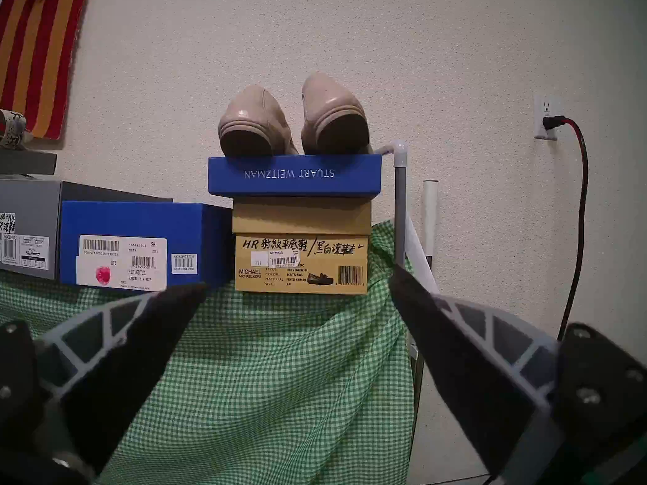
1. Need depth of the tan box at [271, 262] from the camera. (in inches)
12.4 inches
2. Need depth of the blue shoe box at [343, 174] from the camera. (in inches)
10.8 inches
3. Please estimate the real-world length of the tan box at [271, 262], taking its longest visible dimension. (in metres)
0.139 metres
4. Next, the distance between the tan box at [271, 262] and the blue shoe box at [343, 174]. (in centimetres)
11.9 centimetres
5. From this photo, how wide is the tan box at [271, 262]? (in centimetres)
6.2 centimetres
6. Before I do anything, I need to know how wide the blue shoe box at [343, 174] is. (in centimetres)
3.8 centimetres
